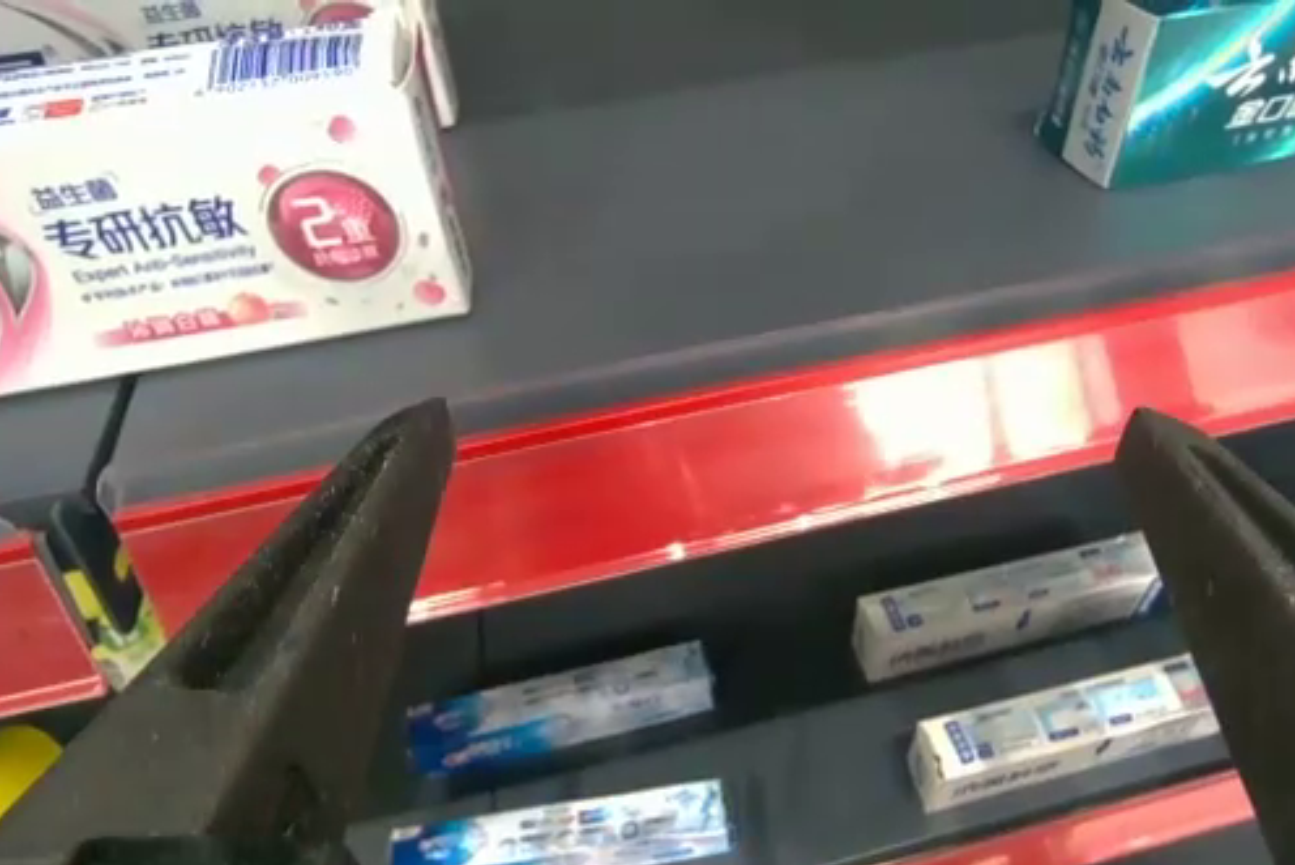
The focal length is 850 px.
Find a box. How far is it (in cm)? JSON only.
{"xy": [171, 207], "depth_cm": 18.6}
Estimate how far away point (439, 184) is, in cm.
20.1
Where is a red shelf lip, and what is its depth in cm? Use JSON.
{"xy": [617, 492], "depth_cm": 20.4}
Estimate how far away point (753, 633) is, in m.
0.646
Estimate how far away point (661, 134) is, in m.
0.289
